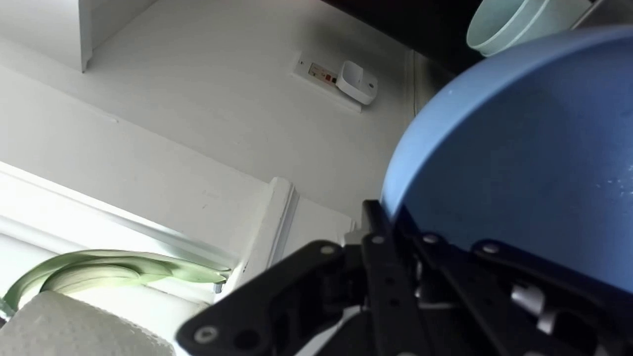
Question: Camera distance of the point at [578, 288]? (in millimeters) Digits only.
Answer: 99

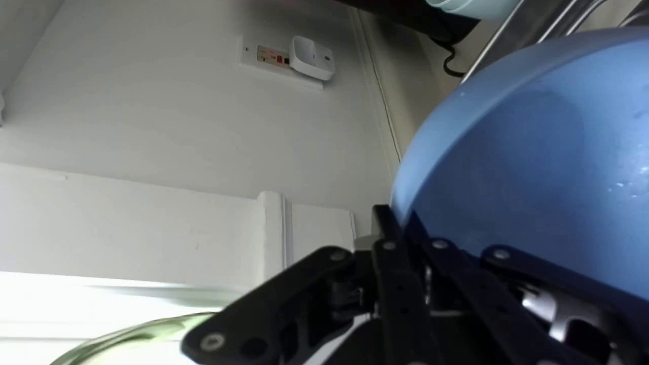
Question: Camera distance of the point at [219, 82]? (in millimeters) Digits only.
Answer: 433

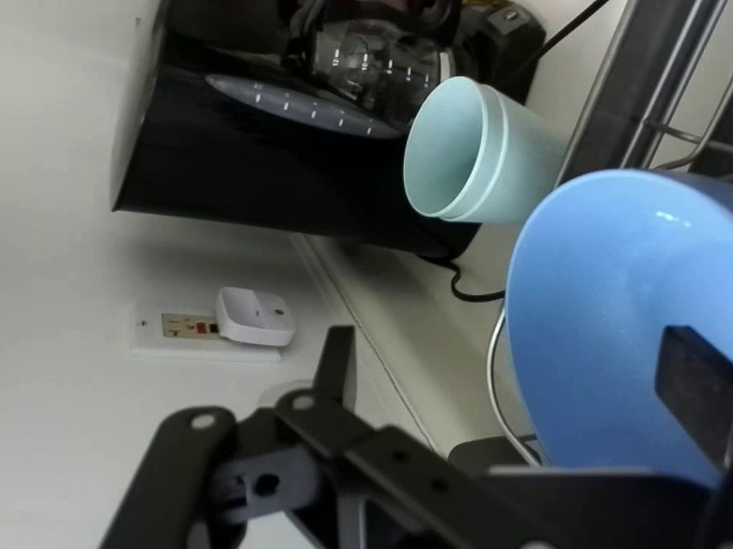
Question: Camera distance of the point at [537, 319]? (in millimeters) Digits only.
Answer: 266

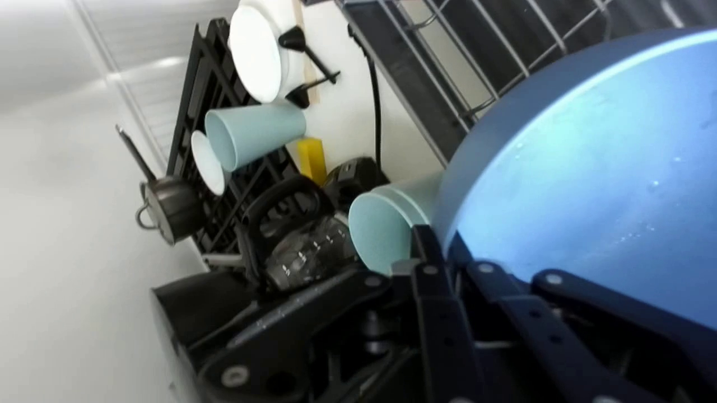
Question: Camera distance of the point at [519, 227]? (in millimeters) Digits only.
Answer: 182

